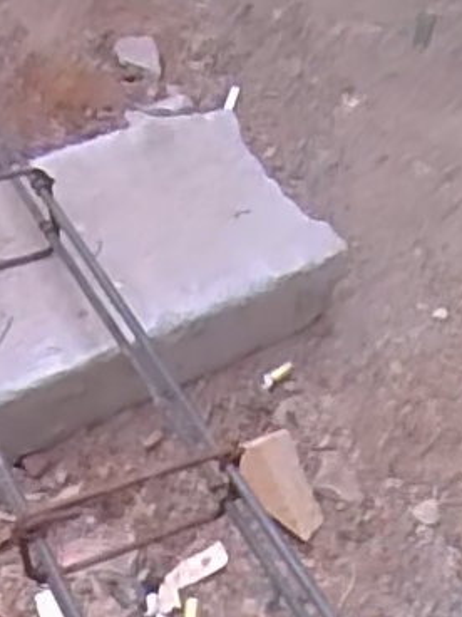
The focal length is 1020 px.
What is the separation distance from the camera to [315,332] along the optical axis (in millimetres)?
753

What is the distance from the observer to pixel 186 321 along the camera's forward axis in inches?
26.32

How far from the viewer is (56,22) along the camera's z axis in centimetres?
101.6

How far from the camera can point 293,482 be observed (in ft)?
2.116

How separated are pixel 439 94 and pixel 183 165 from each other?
0.273 meters

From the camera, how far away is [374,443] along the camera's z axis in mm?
694

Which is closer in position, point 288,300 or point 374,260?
point 288,300

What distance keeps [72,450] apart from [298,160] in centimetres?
32.7

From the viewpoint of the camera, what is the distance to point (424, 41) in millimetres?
943

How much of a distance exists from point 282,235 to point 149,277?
0.321ft

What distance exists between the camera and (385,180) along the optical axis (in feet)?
2.821

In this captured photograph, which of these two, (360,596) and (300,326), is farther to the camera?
(300,326)

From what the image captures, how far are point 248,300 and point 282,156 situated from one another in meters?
0.208

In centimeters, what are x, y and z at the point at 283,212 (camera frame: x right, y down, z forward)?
(3.7, -6.8, 74.4)

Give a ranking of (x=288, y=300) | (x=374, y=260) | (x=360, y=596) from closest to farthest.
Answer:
(x=360, y=596) → (x=288, y=300) → (x=374, y=260)

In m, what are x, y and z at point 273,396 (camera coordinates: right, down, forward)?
(0.030, 0.062, 0.714)

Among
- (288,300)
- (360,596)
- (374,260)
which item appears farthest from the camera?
(374,260)

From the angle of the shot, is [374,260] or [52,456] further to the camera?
[374,260]

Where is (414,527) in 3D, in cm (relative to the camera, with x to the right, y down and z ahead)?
(11.8, 14.1, 65.3)

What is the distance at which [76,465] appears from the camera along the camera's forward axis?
0.681 m

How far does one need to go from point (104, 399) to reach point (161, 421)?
0.042 m

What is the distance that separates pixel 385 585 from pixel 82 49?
0.596 m

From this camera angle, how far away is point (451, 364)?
2.437 feet
